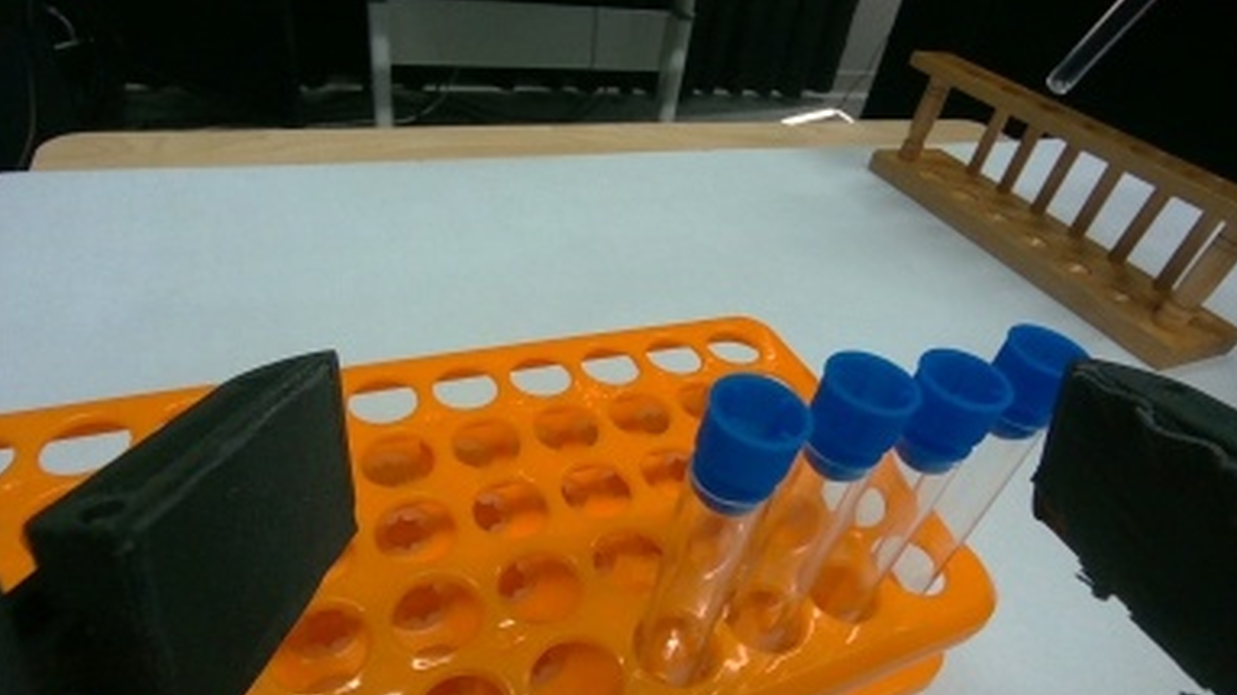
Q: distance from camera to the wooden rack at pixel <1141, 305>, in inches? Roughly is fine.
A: 15 in.
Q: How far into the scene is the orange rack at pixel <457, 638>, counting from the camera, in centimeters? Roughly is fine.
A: 14 cm.
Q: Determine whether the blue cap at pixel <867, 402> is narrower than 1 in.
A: Yes.
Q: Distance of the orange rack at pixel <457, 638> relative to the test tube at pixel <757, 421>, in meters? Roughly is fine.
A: 0.08 m.
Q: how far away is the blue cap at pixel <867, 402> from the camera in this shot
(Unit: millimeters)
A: 119 mm.
